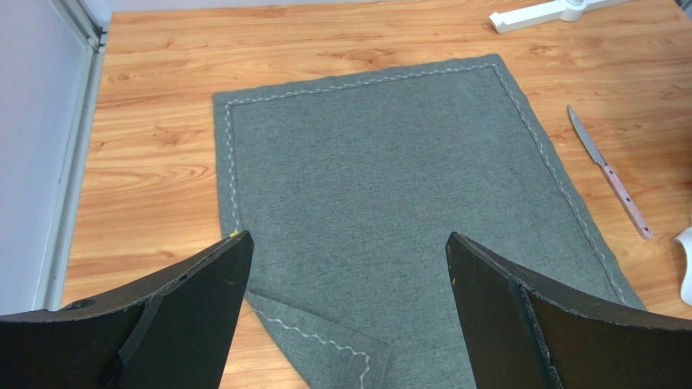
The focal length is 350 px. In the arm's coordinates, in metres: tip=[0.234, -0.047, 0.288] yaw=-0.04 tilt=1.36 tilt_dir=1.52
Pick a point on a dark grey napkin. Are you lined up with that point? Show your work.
Dark grey napkin: pixel (390, 157)
Spot straight below the gripper: (334, 328)
Error right in the image ~ 0.073 m
Error up in the image ~ 0.234 m
Image right, in the arm's axes = (cos(yaw), sin(yaw)) = (cos(-0.04), sin(-0.04)) = (0.999, -0.040)
Image up, in the arm's axes = (-sin(yaw), cos(yaw)) = (0.040, 0.999)
Move = error right * image right + error up * image up = 0.073 * (0.999, -0.040) + 0.234 * (0.040, 0.999) = (0.082, 0.231) m
Target = tip + move = (0.234, -0.047) + (0.082, 0.231) = (0.316, 0.184) m
Distance to move = sqrt(0.082**2 + 0.231**2) = 0.245 m
Lined up (within 0.02 m)? 0.245 >= 0.02, so no
